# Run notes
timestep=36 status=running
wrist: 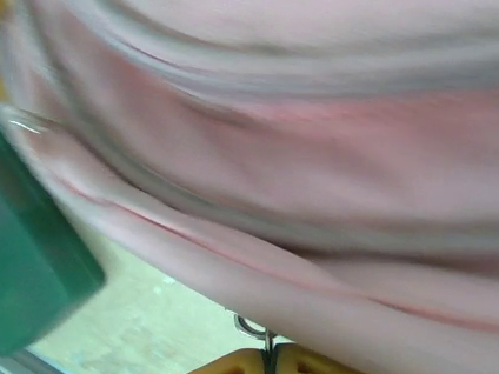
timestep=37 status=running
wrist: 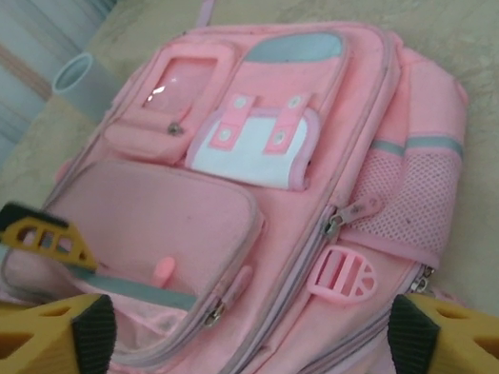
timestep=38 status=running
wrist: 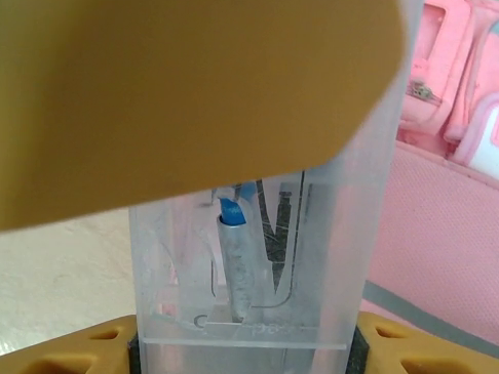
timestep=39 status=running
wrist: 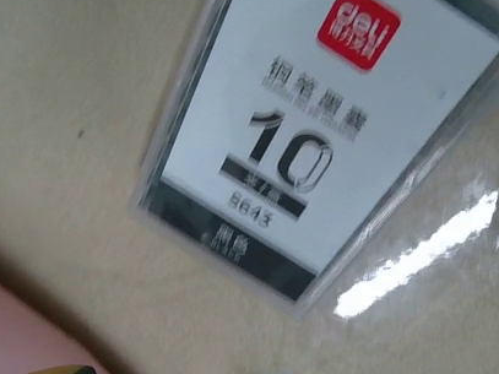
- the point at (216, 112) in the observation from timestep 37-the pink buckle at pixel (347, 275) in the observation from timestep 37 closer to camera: the pink buckle at pixel (347, 275) in the observation from timestep 37
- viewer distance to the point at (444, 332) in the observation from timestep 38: 20.2 cm
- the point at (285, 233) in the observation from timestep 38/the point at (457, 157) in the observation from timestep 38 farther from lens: the point at (457, 157) in the observation from timestep 38
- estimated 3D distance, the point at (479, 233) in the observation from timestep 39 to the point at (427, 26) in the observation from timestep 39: 5.1 cm
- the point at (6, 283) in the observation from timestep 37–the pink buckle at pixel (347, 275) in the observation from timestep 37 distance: 24.2 cm
